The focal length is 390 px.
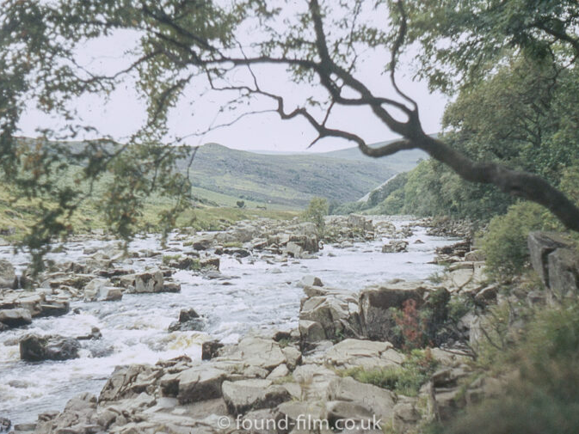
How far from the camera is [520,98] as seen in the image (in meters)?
23.5

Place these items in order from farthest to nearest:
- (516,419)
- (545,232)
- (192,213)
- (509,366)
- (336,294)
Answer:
(336,294) → (545,232) → (192,213) → (509,366) → (516,419)

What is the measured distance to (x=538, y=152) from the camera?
2346 centimetres

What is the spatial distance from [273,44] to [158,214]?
4.39 metres

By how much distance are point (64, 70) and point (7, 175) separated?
2187mm

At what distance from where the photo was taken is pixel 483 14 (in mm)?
9898

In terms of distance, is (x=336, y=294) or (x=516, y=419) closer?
(x=516, y=419)

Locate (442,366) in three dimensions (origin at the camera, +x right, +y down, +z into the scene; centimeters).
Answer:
(310, 303, 779)

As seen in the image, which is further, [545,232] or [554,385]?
[545,232]

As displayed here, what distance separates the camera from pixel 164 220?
7348mm

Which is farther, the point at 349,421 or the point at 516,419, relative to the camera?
the point at 349,421

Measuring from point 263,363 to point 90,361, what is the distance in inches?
303

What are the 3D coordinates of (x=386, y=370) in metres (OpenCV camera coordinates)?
(2.30, 3.64, 9.12)

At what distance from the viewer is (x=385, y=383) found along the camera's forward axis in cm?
880

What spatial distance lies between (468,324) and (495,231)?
3.68 meters

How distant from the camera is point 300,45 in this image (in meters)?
8.41

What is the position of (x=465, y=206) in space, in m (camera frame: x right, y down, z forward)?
(14.10, -0.82, 30.71)

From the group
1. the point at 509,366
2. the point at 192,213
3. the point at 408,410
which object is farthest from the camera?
the point at 192,213

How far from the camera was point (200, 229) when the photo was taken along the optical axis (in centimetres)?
8037

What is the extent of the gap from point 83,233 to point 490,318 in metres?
70.4

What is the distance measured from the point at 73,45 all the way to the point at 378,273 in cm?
2375

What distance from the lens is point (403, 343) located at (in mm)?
13317

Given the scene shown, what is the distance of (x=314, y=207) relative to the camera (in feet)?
202
